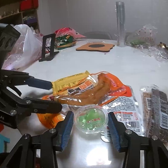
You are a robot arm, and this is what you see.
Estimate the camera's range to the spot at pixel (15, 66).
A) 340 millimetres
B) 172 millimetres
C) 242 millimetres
A
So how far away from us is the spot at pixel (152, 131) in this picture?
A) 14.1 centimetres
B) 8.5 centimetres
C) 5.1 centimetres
B
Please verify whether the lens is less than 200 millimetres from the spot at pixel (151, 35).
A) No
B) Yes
A
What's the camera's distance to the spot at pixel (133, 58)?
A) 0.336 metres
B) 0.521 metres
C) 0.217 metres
A
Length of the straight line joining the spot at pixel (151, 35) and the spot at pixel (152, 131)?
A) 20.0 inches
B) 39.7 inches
A
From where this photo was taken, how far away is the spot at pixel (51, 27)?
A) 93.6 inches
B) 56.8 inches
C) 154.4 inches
B
